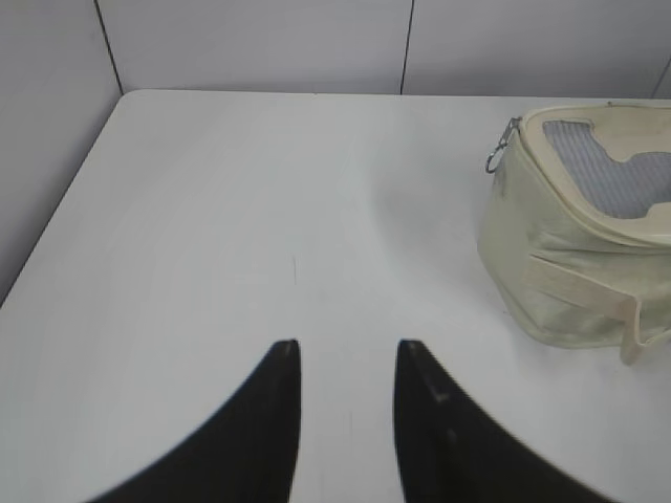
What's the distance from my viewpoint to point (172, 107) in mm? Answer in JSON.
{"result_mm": 586}
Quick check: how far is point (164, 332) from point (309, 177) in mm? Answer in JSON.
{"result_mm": 210}
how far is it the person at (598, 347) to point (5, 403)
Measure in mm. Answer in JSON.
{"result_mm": null}
